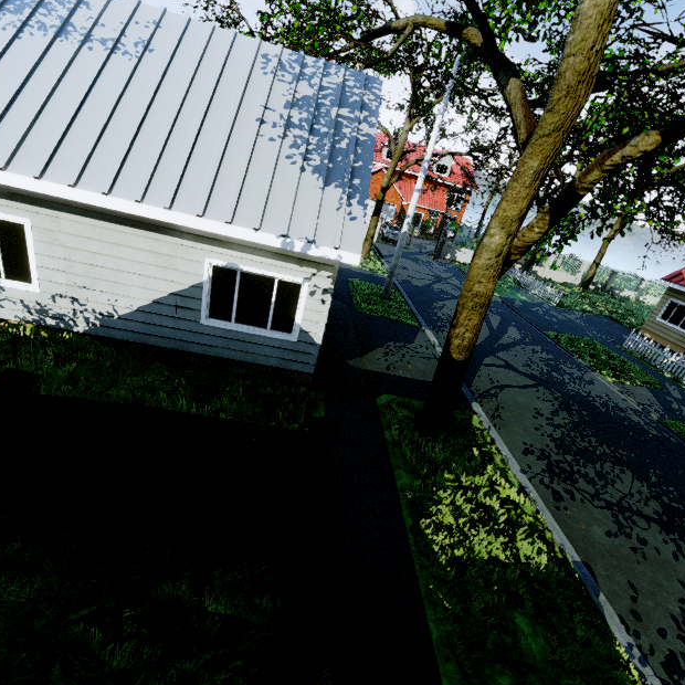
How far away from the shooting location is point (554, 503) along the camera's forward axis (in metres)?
6.88

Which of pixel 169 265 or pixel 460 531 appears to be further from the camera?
pixel 169 265

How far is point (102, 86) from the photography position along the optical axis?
6.39 m

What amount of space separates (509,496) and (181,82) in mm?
10133

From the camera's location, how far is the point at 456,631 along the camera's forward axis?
431cm

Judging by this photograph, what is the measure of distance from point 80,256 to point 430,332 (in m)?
11.1

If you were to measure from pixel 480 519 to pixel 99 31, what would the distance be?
37.4ft

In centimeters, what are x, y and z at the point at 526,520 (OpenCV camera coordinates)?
(325, 314, 623)

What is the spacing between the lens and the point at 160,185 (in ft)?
19.6

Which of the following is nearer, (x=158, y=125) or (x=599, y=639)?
(x=599, y=639)

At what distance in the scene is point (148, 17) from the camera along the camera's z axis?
7195 mm

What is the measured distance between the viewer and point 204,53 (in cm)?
719

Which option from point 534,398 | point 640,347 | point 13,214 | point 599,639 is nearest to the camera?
point 599,639

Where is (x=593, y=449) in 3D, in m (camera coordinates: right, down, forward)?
(6.38, 2.71, 8.95)

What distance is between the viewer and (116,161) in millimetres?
5900

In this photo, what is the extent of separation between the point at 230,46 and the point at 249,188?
362 centimetres

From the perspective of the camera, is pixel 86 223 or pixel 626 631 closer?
pixel 626 631

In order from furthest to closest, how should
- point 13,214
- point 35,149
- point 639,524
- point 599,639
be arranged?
1. point 639,524
2. point 13,214
3. point 35,149
4. point 599,639

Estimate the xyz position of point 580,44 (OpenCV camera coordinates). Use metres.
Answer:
(3.13, -3.91, 4.62)

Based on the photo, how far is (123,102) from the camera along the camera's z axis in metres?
6.38

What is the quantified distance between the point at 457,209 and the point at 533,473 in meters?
41.8

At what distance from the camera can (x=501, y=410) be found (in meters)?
9.59

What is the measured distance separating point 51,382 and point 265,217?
183 inches
